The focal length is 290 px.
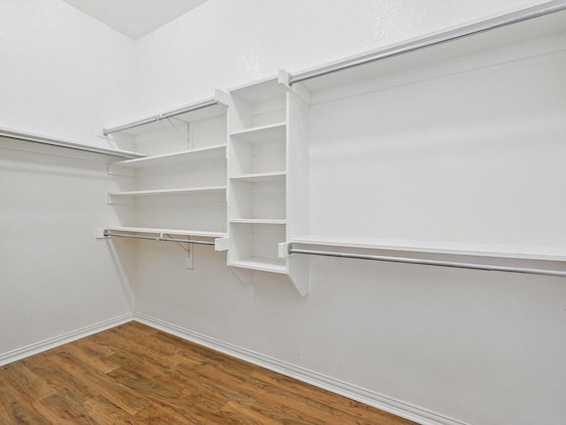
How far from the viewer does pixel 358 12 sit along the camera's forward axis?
173 cm

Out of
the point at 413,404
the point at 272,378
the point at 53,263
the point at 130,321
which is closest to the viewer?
the point at 413,404

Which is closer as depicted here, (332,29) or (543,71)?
(543,71)

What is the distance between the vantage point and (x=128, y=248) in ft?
9.43

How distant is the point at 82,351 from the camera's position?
7.30ft

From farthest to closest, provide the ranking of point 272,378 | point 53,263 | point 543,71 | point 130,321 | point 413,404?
point 130,321 > point 53,263 > point 272,378 > point 413,404 > point 543,71

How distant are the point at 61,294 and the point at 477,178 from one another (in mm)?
3112

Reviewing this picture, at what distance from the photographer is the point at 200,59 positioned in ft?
8.01

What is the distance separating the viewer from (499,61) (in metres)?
1.39

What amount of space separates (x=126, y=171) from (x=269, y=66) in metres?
1.79

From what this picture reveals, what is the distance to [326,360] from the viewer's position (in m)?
1.82

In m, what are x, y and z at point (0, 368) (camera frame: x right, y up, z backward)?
(-2.01, -1.11, -1.98)

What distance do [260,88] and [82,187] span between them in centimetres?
189

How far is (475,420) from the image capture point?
4.71 feet

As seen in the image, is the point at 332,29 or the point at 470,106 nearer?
the point at 470,106

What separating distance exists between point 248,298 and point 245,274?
18 cm

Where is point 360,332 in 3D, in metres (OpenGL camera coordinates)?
(0.46, -0.72, -1.72)

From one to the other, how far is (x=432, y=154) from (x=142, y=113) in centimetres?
267

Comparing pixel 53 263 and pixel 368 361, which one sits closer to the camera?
pixel 368 361

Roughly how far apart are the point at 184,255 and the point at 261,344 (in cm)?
103

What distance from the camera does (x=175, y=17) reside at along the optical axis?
8.51ft

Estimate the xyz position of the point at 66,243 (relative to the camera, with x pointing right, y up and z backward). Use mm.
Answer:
(-1872, -267, -2415)

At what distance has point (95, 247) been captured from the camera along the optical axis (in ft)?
8.59
